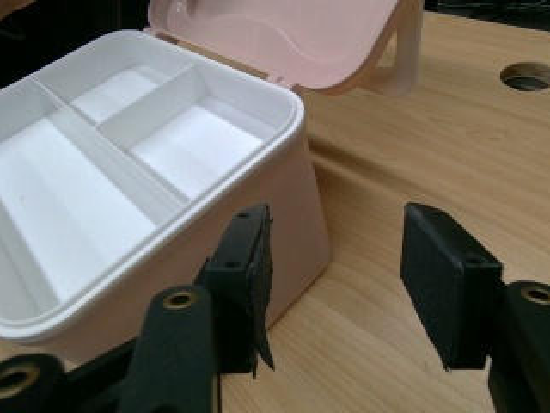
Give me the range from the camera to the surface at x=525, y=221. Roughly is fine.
Maybe 25cm.
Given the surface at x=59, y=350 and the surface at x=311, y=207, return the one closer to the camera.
I'd say the surface at x=59, y=350.
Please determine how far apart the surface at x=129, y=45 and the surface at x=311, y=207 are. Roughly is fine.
About 20cm, straight-line.
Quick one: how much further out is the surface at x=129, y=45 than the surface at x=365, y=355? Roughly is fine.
About 8cm further away.
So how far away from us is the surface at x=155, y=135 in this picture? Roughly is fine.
24cm.
